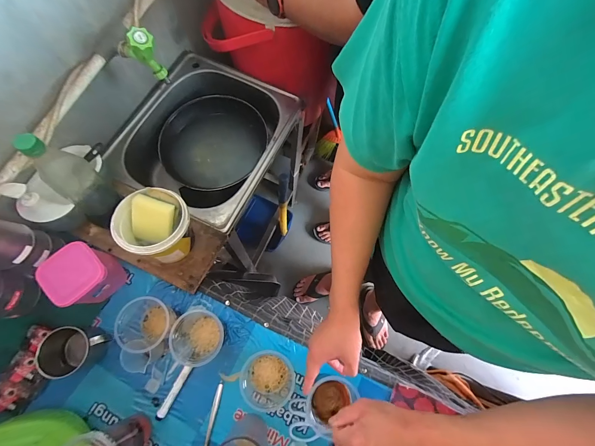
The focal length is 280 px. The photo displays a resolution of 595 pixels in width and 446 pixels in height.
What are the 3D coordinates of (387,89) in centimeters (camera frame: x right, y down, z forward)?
(7.8, -11.6, 23.9)

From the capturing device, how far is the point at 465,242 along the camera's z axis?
0.242 m

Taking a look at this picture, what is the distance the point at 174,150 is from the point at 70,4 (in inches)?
14.47

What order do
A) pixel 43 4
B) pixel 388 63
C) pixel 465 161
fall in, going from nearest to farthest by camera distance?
pixel 465 161 → pixel 388 63 → pixel 43 4

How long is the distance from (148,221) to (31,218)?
23.3 cm

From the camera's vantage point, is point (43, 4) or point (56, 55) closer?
point (43, 4)

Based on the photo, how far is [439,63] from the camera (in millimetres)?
174

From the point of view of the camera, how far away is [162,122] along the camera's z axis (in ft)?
2.706

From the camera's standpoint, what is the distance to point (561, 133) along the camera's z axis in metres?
0.146

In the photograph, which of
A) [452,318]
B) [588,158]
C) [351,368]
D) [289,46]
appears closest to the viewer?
[588,158]

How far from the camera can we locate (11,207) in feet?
1.817

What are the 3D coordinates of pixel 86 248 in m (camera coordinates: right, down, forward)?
(-0.400, 0.049, 0.521)

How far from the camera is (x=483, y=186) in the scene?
7.95 inches

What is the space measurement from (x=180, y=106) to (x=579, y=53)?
2.984ft

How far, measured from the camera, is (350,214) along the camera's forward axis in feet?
1.203

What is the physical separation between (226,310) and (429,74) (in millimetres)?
554

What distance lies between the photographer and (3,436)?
44.0cm

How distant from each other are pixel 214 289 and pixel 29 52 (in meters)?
0.567

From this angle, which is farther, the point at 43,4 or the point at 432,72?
the point at 43,4

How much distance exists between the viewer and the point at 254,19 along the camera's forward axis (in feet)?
2.142

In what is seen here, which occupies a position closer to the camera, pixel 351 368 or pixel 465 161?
pixel 465 161

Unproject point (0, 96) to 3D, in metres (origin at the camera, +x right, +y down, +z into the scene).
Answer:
(-0.538, -0.229, 0.498)

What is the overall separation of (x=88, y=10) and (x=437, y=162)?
0.763m
